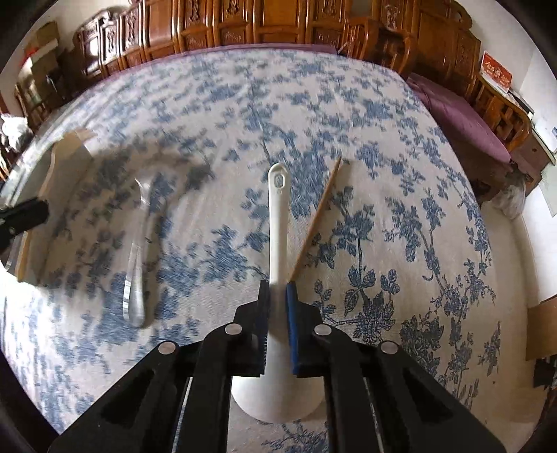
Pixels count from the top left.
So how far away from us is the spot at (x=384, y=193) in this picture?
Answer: 0.179 m
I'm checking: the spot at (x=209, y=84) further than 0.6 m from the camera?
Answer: no
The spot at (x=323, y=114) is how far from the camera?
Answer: 0.237 m
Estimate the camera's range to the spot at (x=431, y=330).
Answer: 0.123 m
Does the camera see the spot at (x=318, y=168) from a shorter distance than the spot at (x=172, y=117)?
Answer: yes
